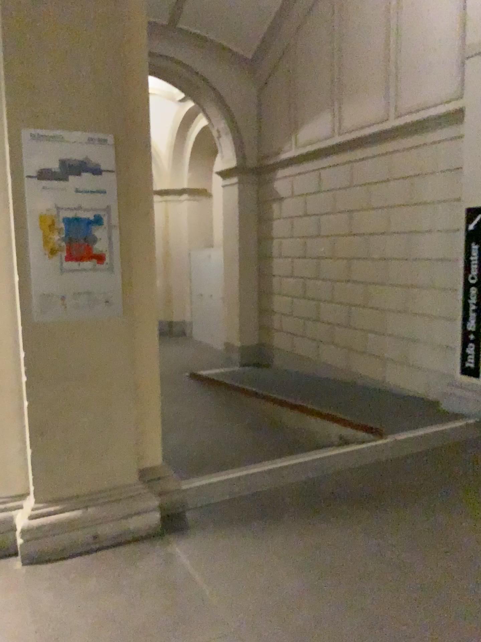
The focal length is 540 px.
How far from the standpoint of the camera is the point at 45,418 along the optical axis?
8.82 feet

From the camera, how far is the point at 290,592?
2395 mm

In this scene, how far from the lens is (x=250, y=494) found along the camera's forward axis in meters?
3.30

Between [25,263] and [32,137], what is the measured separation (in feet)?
1.91

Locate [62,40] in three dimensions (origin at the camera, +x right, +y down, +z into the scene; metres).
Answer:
(-0.83, -1.30, 2.52)

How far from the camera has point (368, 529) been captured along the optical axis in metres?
2.90

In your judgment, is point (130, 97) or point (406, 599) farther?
point (130, 97)

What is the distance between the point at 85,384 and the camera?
2768 millimetres

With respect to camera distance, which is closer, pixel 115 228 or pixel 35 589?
pixel 35 589

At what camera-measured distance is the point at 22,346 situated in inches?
102

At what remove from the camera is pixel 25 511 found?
268 cm

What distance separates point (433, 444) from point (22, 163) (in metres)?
3.31

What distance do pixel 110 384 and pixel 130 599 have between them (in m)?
1.03

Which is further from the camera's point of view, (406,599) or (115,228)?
(115,228)

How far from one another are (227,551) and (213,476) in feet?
2.31

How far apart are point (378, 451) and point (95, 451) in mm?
2072

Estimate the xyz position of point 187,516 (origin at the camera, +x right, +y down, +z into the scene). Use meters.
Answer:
(-0.30, 1.11, 3.04)

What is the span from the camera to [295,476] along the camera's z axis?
3541mm

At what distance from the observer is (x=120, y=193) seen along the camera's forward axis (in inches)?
111

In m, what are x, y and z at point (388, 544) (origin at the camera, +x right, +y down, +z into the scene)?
(0.75, 1.15, 2.75)

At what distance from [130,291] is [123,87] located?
1.05 meters
